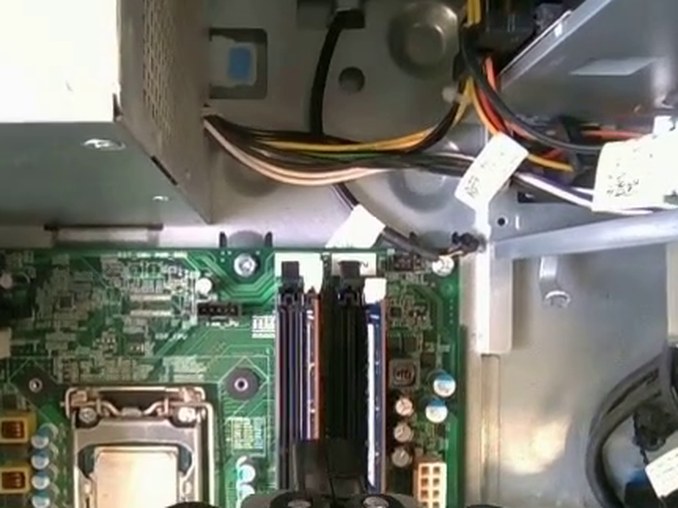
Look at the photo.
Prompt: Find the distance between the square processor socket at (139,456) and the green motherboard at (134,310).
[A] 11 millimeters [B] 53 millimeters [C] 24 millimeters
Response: B

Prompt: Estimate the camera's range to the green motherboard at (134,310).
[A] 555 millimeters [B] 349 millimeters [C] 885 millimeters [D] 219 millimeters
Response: D

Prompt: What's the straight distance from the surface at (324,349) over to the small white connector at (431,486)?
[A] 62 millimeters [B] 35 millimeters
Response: A

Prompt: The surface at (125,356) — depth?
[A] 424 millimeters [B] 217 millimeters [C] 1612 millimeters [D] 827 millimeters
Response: B

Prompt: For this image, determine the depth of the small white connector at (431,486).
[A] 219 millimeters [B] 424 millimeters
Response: A

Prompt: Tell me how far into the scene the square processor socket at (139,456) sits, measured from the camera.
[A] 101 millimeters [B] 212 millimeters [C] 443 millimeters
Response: B

